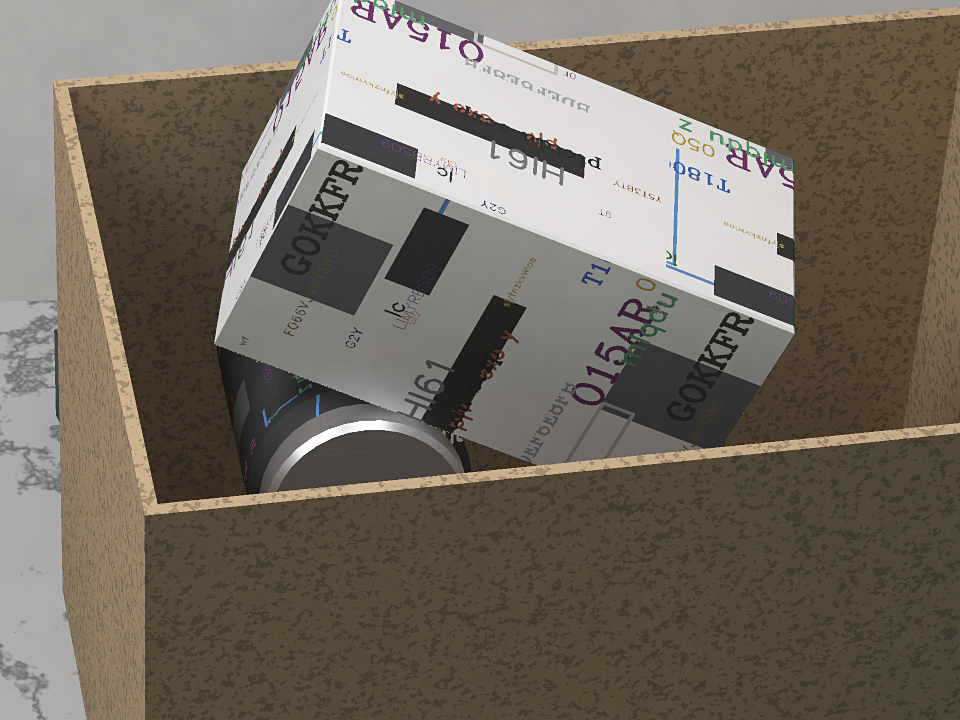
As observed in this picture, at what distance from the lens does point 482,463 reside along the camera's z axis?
1.439 m

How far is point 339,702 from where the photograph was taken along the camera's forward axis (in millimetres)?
1218

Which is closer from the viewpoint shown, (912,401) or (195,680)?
(195,680)

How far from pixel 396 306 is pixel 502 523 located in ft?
0.250

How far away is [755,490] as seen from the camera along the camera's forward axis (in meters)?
1.196

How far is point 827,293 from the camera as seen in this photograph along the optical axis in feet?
4.659

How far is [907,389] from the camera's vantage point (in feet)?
4.782

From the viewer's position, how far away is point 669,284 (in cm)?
120.5

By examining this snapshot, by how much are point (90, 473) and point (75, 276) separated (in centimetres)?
6.2

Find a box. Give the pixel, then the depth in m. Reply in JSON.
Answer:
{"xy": [507, 246], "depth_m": 1.200}

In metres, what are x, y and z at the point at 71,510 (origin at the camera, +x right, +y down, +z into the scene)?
(-0.135, 0.050, 1.380)

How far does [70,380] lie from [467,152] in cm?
19.3

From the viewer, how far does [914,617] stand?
1.244 meters

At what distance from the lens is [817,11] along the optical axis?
68.07 inches

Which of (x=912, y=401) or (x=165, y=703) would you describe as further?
(x=912, y=401)

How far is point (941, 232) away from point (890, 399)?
0.263ft

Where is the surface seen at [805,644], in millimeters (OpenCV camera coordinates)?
(97, 84, 1242)
